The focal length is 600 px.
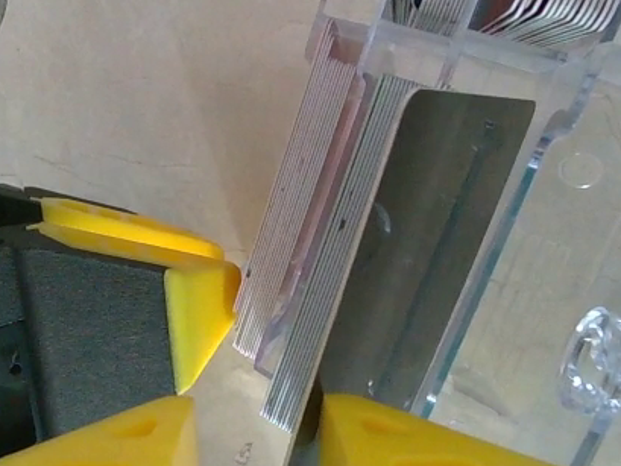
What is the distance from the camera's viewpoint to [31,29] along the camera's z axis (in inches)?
9.97

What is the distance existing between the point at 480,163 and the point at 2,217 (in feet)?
0.451

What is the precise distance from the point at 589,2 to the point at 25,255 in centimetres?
12.0

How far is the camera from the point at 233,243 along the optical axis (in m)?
0.228

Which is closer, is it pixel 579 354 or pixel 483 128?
pixel 483 128

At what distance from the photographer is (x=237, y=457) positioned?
9.42 inches

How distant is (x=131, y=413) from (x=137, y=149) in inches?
6.87

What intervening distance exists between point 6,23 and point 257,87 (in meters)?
0.135

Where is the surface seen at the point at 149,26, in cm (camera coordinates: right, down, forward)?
(-6.5, -8.3, 23.0)

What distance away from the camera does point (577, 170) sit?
0.183m

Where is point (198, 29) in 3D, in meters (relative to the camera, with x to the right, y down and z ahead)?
(-0.043, -0.078, 0.223)

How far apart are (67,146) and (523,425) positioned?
20.7cm

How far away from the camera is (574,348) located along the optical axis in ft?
0.623

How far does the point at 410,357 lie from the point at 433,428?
0.038 metres

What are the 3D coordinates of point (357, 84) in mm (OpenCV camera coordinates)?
(11, -37, 148)

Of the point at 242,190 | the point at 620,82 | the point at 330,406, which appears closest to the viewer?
the point at 330,406

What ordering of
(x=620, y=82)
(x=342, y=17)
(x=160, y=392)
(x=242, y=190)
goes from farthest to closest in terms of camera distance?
(x=242, y=190) > (x=342, y=17) > (x=620, y=82) > (x=160, y=392)

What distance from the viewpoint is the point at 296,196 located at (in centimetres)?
15.8

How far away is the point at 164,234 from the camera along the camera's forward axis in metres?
0.189

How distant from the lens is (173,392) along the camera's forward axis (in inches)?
6.00

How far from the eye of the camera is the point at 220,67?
0.726 feet

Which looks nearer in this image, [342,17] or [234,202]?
[342,17]

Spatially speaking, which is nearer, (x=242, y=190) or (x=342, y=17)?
(x=342, y=17)
